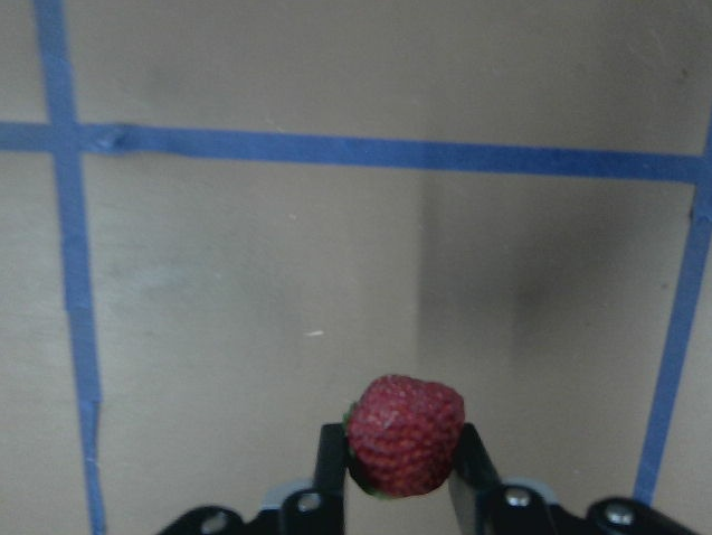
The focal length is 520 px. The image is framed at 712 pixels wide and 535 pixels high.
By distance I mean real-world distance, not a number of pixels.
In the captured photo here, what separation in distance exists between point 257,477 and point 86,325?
0.307 ft

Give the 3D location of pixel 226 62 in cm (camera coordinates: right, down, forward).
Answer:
(-4.5, -7.1, 18.0)

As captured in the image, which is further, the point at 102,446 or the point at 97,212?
the point at 102,446

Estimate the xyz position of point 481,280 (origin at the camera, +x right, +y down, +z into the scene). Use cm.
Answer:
(4.9, 0.5, 20.4)

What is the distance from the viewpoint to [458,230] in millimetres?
198

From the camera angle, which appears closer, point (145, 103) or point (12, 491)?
point (145, 103)

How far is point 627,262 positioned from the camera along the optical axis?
0.20m

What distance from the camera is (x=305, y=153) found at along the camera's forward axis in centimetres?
18.9

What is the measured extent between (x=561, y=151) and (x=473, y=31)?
0.05 metres

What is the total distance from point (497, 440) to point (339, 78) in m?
0.16

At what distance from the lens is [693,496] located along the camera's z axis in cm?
23.3

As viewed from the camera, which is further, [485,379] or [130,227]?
[485,379]

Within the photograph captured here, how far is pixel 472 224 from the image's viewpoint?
0.649ft

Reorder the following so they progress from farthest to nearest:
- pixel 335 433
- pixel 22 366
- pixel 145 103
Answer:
pixel 22 366 → pixel 145 103 → pixel 335 433

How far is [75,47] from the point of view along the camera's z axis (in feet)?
0.58

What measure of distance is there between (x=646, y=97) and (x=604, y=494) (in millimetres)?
169

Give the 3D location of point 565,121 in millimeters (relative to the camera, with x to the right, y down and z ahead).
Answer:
(77, -53, 190)

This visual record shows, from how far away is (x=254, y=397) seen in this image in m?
0.21

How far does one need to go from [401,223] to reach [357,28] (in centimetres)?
7.0

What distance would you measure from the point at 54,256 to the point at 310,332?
100mm

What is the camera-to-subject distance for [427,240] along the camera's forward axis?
7.83 inches

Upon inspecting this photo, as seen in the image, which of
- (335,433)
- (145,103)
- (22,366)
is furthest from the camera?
(22,366)

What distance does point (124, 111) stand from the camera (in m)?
0.18
